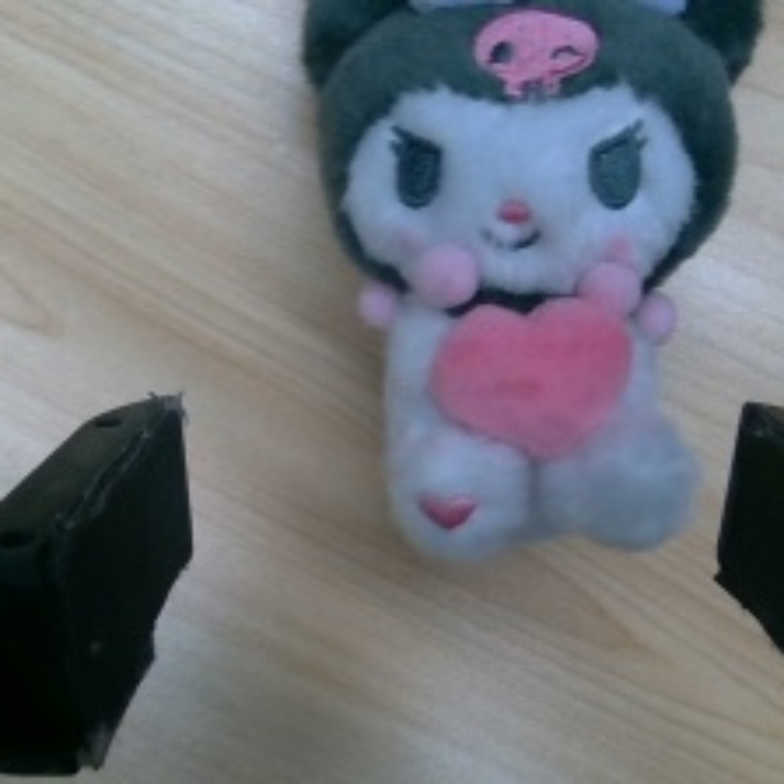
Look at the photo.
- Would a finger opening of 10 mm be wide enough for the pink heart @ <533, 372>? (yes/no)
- no
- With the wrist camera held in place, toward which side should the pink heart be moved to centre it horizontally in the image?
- left
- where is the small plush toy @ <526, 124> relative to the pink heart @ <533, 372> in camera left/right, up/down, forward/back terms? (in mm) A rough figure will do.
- 1 mm to the left, 38 mm up, 2 mm forward
